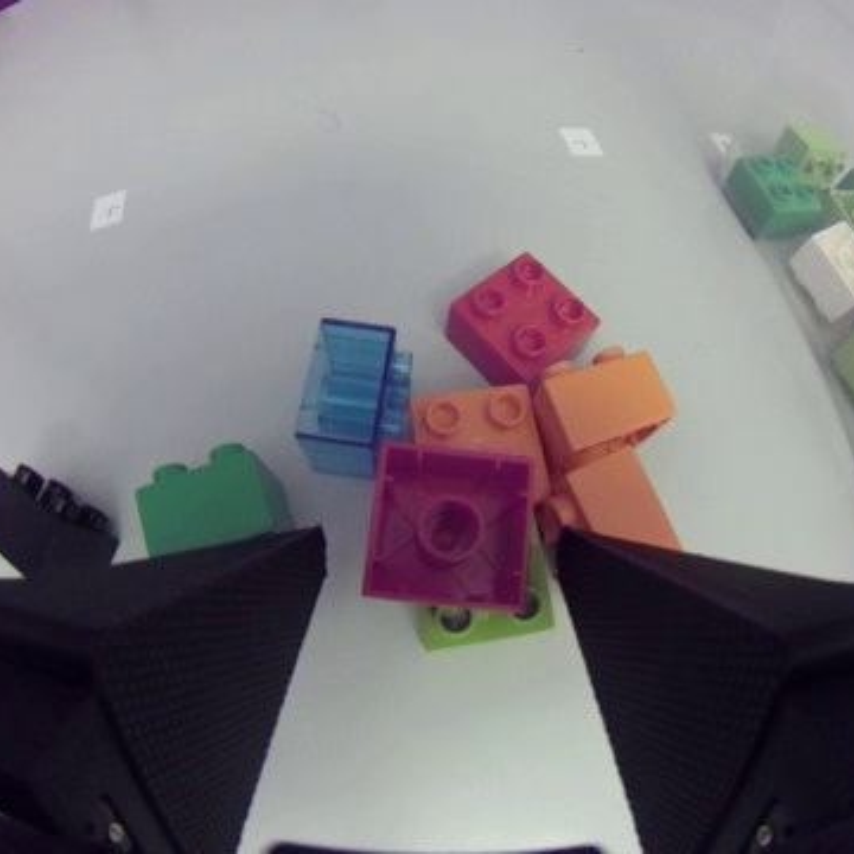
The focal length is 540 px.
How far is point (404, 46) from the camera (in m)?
0.227
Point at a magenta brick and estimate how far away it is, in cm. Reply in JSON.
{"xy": [449, 523], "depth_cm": 10.9}
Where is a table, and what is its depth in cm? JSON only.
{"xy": [304, 143], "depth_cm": 19.5}
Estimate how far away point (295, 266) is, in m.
0.172
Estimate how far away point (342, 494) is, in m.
0.145
